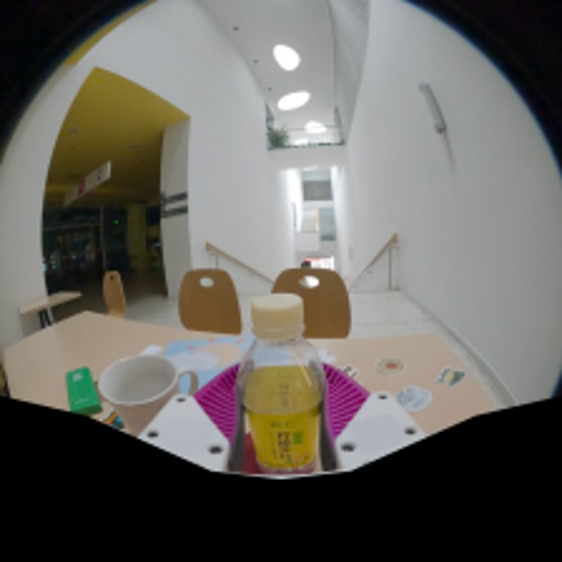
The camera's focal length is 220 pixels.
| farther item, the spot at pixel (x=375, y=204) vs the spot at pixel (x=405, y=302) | The spot at pixel (x=375, y=204). |
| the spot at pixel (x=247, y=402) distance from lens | 0.3 feet. |
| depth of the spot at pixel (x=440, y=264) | 6.4 feet. |
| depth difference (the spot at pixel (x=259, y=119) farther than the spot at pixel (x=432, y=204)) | 9.8 feet. |
